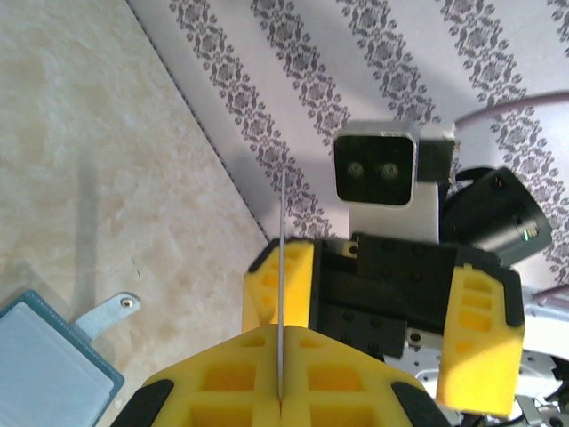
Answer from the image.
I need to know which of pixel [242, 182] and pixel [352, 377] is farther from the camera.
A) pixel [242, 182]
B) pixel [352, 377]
A
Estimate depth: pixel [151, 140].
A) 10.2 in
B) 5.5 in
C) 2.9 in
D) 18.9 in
D
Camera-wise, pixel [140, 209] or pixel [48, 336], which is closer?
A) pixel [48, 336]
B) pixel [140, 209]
A
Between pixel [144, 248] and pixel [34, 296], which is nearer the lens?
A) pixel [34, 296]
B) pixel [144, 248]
A
